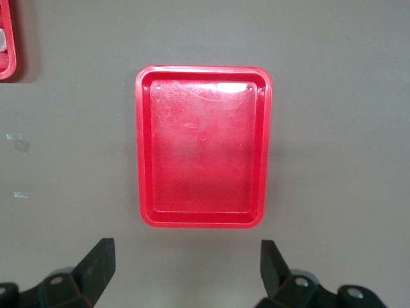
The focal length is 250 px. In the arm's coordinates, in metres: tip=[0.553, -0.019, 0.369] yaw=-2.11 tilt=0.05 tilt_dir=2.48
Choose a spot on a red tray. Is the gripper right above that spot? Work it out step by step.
Red tray: at (204, 146)
Where the gripper would land: (200, 154)
Gap right in the image ≈ 0.007 m
Gap up in the image ≈ 0.016 m
Image right, in the arm's axes = (cos(yaw), sin(yaw)) = (cos(-2.11), sin(-2.11)) = (-0.513, -0.858)
Image up, in the arm's axes = (-sin(yaw), cos(yaw)) = (0.858, -0.513)
Move = gap right × image right + gap up × image up = 0.007 × (-0.513, -0.858) + 0.016 × (0.858, -0.513) = (0.010, -0.014) m
Target = tip + move = (0.553, -0.019) + (0.010, -0.014) = (0.563, -0.033) m
Length of the move = √(0.010² + (-0.014)²) = 0.017 m
Lined up (within 0.02 m)? 0.017 < 0.02, so yes
